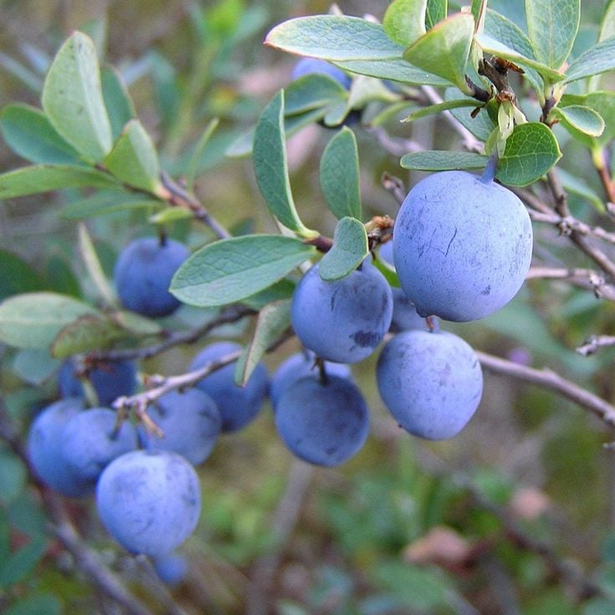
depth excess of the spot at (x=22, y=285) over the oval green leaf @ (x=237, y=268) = 3.3 centimeters
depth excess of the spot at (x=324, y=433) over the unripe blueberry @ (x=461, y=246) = 2.2 centimeters
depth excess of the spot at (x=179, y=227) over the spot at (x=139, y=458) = 3.2 centimeters
